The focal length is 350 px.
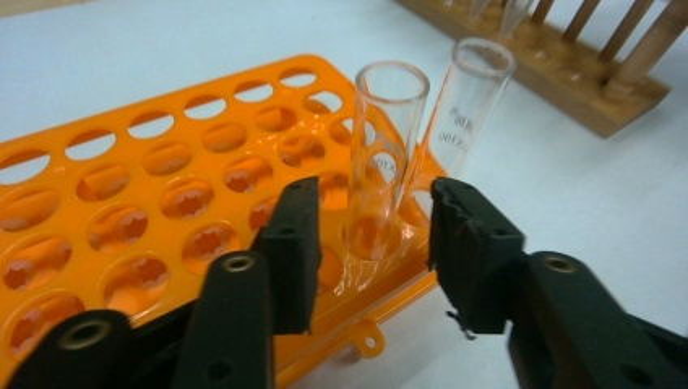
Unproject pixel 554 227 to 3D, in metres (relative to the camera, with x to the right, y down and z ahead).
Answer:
(0.108, 0.017, 0.180)

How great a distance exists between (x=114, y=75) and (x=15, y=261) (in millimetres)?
178

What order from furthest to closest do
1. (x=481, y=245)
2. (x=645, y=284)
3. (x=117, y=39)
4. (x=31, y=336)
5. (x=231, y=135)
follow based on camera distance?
(x=117, y=39) → (x=645, y=284) → (x=231, y=135) → (x=31, y=336) → (x=481, y=245)

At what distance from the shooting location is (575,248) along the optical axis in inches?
6.82

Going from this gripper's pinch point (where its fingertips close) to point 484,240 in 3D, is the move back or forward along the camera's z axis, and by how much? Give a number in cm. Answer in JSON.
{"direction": "back", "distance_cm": 4.2}

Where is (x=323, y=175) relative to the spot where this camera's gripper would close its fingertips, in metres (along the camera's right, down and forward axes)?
(-0.017, -0.015, 0.017)

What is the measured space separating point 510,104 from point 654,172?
0.092 metres

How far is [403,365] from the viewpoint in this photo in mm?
136

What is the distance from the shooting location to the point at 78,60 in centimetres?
24.6

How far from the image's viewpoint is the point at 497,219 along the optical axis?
76 mm

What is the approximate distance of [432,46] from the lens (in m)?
0.281

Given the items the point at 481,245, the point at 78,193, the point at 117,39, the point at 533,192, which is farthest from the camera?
the point at 117,39

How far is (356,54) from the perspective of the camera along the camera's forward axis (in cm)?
26.8

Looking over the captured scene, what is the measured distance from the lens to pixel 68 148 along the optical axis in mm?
136

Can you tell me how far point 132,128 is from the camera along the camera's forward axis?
15.1 centimetres

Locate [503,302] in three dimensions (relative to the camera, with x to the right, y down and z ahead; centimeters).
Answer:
(3.4, 2.3, 7.5)

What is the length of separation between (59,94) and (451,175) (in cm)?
25.2

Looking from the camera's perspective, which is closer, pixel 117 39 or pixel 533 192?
pixel 533 192

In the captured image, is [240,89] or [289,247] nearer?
[289,247]

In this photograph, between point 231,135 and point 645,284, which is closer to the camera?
point 231,135

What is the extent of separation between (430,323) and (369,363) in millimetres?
31

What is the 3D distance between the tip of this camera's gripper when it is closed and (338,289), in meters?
0.025

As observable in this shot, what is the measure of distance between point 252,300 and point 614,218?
0.668ft

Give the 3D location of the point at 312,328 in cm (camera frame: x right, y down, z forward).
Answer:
(-0.9, 3.7, 9.8)

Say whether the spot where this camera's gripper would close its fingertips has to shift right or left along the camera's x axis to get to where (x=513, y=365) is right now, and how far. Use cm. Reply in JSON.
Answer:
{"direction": "right", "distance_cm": 2.5}

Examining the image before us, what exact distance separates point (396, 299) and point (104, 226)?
0.336 ft

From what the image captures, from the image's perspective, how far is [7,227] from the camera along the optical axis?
11.3 centimetres
